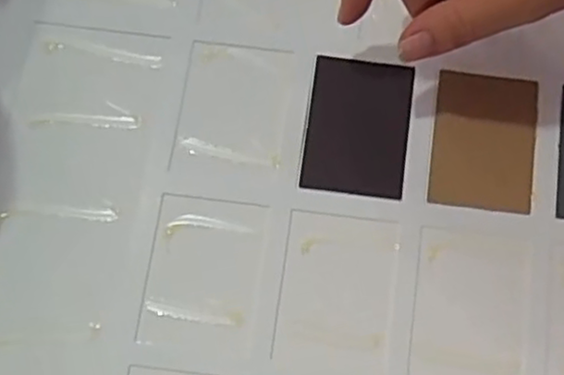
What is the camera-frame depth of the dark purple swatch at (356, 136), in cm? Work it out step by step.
Edge pixels: (367, 62), (350, 195)
Physical span parallel to the image plane: about 6.4 cm
Span in pixels = sqrt((367 - 350)^2 + (195 - 62)^2) = 134 px
Focal length: about 680 px
Distance = focal length * physical span / span in pixels = 680 * 6.4 / 134 = 32.5 cm
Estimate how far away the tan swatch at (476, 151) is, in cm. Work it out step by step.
Edge pixels: (491, 76), (477, 209)
Physical span parallel to the image plane: about 6.3 cm
Span in pixels = sqrt((491 - 477)^2 + (209 - 76)^2) = 134 px
Distance = focal length * physical span / span in pixels = 680 * 6.3 / 134 = 32.0 cm
